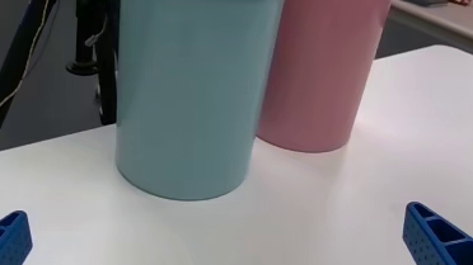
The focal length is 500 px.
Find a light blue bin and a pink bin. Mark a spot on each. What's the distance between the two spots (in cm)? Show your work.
Light blue bin: at (197, 72), depth ≈ 43.4 cm
Pink bin: at (323, 47), depth ≈ 54.9 cm
Offset across the image ≈ 13.6 cm
Depth offset = 54.9 − 43.4 = 11.5 cm
Straight-line distance = √(offset across the image² + depth offset²) = √(13.6² + 11.5²) = 17.8 cm
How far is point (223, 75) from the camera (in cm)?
44.1
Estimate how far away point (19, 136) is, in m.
2.086
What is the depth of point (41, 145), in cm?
55.2
